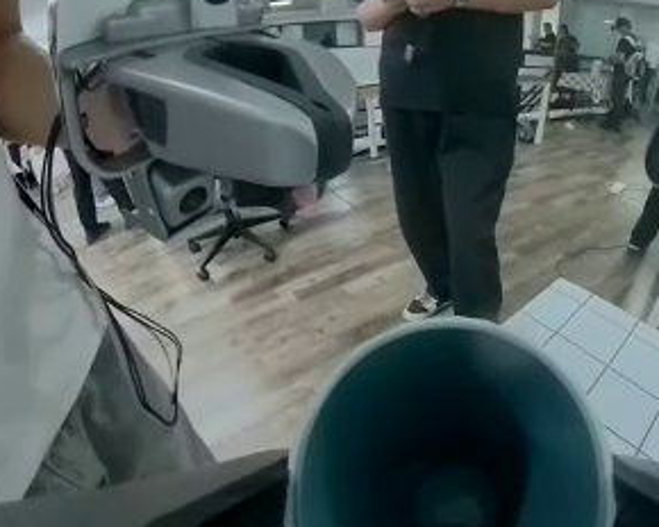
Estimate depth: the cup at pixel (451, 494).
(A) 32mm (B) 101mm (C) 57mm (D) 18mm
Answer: (B) 101mm
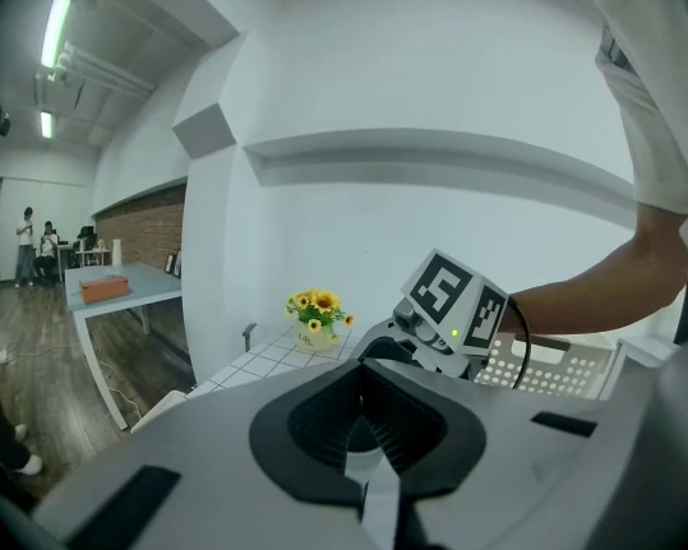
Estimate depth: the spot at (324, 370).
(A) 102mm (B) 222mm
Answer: (A) 102mm
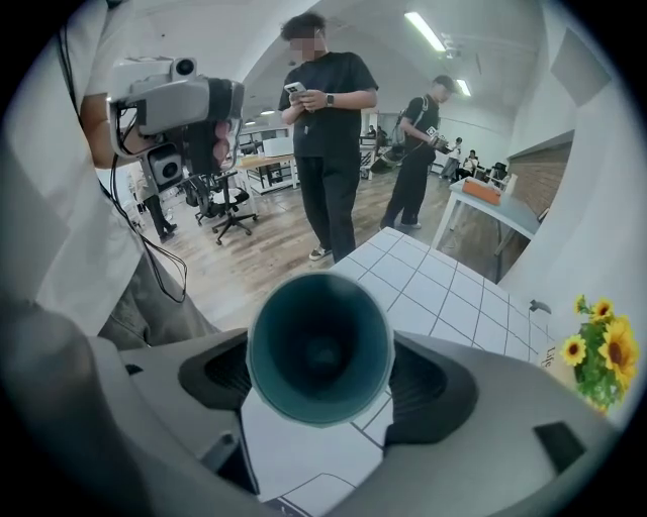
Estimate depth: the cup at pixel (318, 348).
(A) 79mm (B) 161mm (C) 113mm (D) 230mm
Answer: (C) 113mm
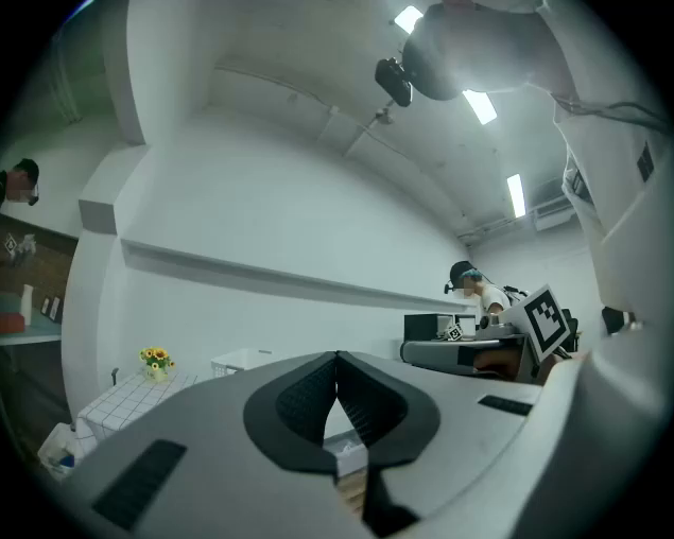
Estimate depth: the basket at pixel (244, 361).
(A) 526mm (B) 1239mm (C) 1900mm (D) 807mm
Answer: (D) 807mm
